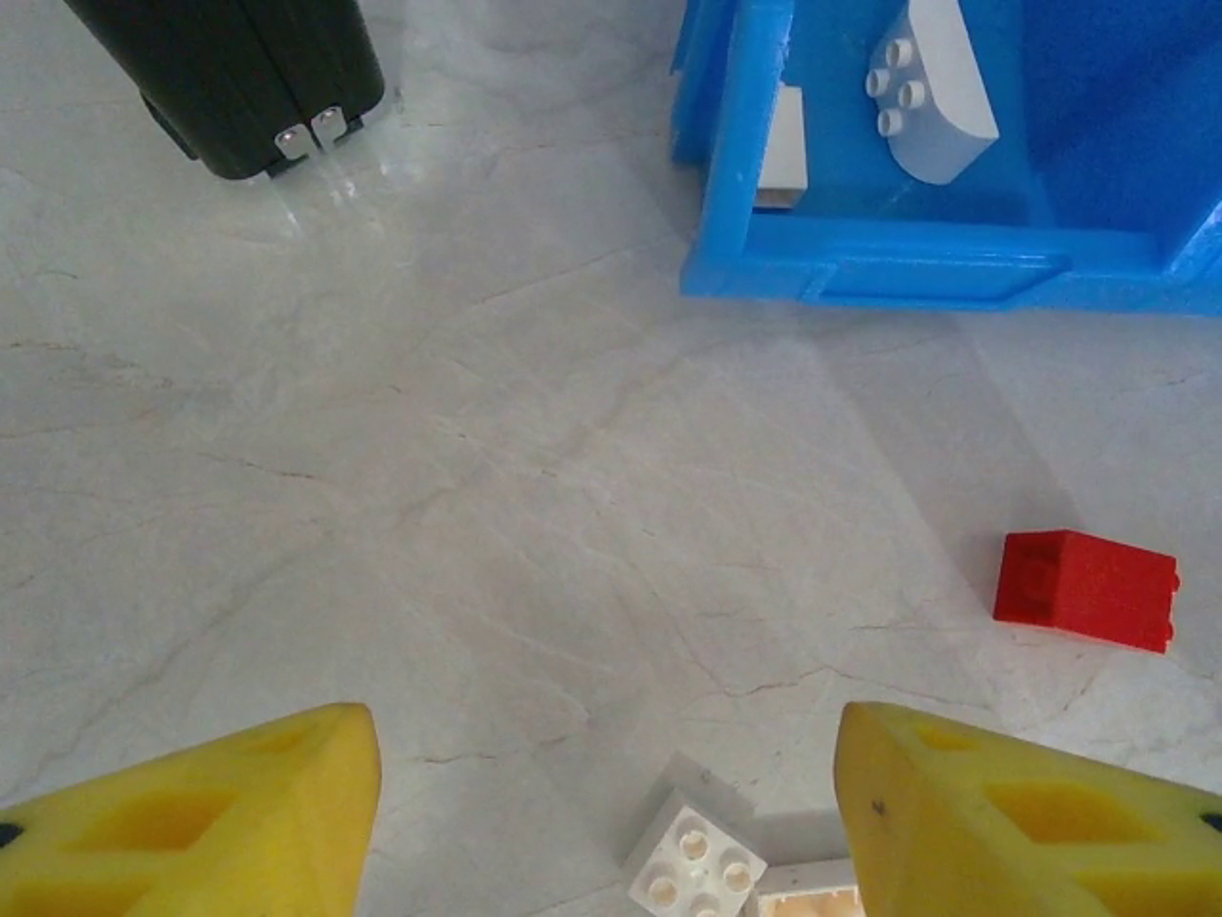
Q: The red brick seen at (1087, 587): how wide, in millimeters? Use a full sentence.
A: The red brick seen at (1087, 587) has a width of 31 millimeters.
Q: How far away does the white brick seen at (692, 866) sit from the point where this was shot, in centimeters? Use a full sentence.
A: Relative to the camera, the white brick seen at (692, 866) sits at a depth of 22.4 centimeters.
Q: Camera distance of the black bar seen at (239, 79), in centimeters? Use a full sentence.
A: From the lens, the black bar seen at (239, 79) is about 20.4 centimeters away.
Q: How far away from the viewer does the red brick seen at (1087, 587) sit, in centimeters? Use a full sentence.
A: Measured from the camera, the red brick seen at (1087, 587) is 23.4 centimeters away.
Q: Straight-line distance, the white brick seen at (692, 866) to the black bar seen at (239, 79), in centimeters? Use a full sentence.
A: The actual distance between the white brick seen at (692, 866) and the black bar seen at (239, 79) is close to 26.1 centimeters.
